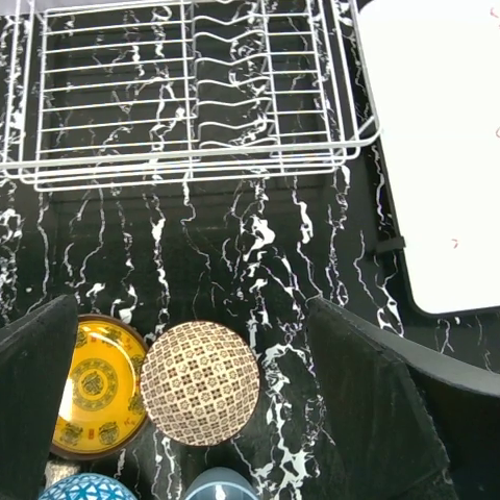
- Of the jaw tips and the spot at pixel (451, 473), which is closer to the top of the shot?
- the jaw tips
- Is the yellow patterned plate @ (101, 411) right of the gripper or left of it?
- left
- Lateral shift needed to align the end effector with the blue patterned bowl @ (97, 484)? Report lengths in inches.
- 3.4 inches left
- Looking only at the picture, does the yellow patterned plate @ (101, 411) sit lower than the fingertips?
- yes
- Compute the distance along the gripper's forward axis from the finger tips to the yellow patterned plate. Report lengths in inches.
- 2.9 inches
